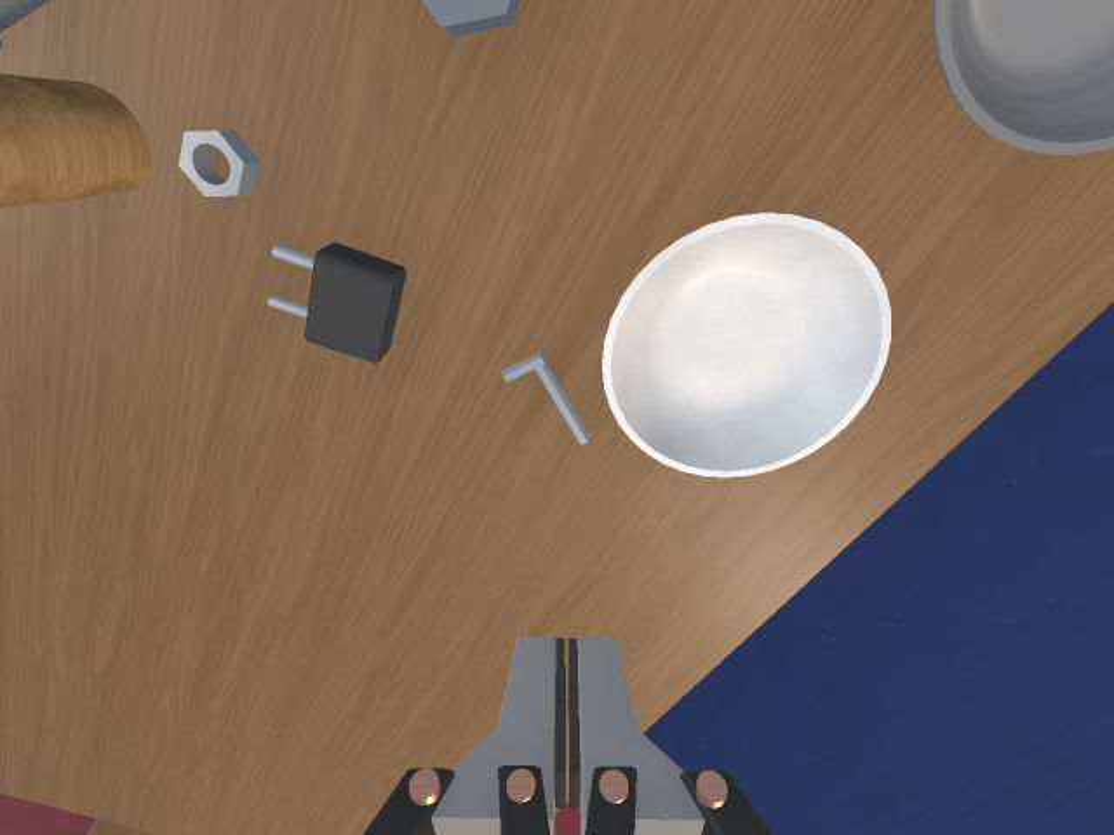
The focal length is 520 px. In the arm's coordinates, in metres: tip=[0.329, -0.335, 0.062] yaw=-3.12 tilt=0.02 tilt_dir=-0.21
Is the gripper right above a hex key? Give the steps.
Hex key: pixel (552, 390)
Going straight down, the gripper lands at: (572, 397)
Error right in the picture: about -0.008 m
Error up in the picture: about 0.006 m
Picture right, in the arm's axes = (cos(yaw), sin(yaw)) = (cos(-3.12), sin(-3.12)) = (-1.000, -0.022)
Picture up, in the arm's axes = (-sin(yaw), cos(yaw)) = (0.022, -1.000)
Move = error right * picture right + error up * picture up = -0.008 * (-1.000, -0.022) + 0.006 * (0.022, -1.000) = (0.008, -0.006) m
Goal = tip + move = (0.329, -0.335) + (0.008, -0.006) = (0.337, -0.341) m
Distance to move = sqrt(0.008^2 + (-0.006)^2) = 0.010 m
Lined up (within 0.02 m)? 0.010 < 0.02, so yes
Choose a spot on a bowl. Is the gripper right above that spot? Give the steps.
Bowl: pixel (747, 345)
Going straight down, the gripper lands at: (572, 397)
Error right in the picture: about 0.068 m
Error up in the picture: about 0.026 m
Picture right, in the arm's axes = (cos(yaw), sin(yaw)) = (cos(-3.12), sin(-3.12)) = (-1.000, -0.022)
Picture up, in the arm's axes = (-sin(yaw), cos(yaw)) = (0.022, -1.000)
Move = error right * picture right + error up * picture up = 0.068 * (-1.000, -0.022) + 0.026 * (0.022, -1.000) = (-0.067, -0.027) m
Goal = tip + move = (0.329, -0.335) + (-0.067, -0.027) = (0.262, -0.362) m
Distance to move = sqrt((-0.067)^2 + (-0.027)^2) = 0.072 m
Lined up (within 0.02 m)? 0.072 >= 0.02, so no
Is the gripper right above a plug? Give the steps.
Plug: pixel (347, 300)
Going straight down, the gripper lands at: (572, 397)
Error right in the picture: about -0.079 m
Error up in the picture: about 0.048 m
Picture right, in the arm's axes = (cos(yaw), sin(yaw)) = (cos(-3.12), sin(-3.12)) = (-1.000, -0.022)
Picture up, in the arm's axes = (-sin(yaw), cos(yaw)) = (0.022, -1.000)
Move = error right * picture right + error up * picture up = -0.079 * (-1.000, -0.022) + 0.048 * (0.022, -1.000) = (0.080, -0.046) m
Goal = tip + move = (0.329, -0.335) + (0.080, -0.046) = (0.409, -0.381) m
Distance to move = sqrt(0.080^2 + (-0.046)^2) = 0.092 m
Lined up (within 0.02 m)? 0.092 >= 0.02, so no
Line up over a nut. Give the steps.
Nut: pixel (204, 167)
Going straight down, the gripper lands at: (572, 397)
Error right in the picture: about -0.124 m
Error up in the picture: about 0.089 m
Picture right, in the arm's axes = (cos(yaw), sin(yaw)) = (cos(-3.12), sin(-3.12)) = (-1.000, -0.022)
Picture up, in the arm's axes = (-sin(yaw), cos(yaw)) = (0.022, -1.000)
Move = error right * picture right + error up * picture up = -0.124 * (-1.000, -0.022) + 0.089 * (0.022, -1.000) = (0.126, -0.086) m
Goal = tip + move = (0.329, -0.335) + (0.126, -0.086) = (0.455, -0.421) m
Distance to move = sqrt(0.126^2 + (-0.086)^2) = 0.153 m
Lined up before the move (within 0.02 m)? 0.153 >= 0.02, so no
